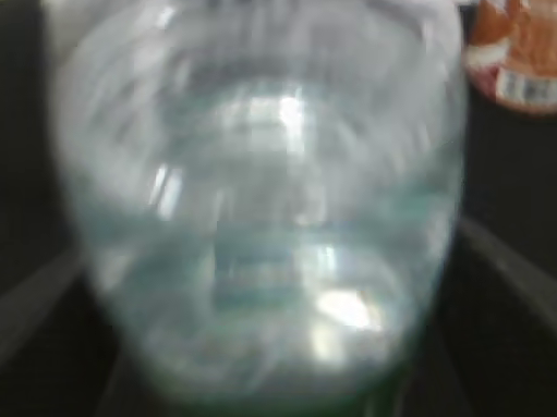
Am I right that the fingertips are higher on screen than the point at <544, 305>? Yes
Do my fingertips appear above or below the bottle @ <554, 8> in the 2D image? Below
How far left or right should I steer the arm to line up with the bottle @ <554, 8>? Right 4 inches
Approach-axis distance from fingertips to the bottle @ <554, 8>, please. 4 inches
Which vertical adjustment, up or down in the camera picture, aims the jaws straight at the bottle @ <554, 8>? Up
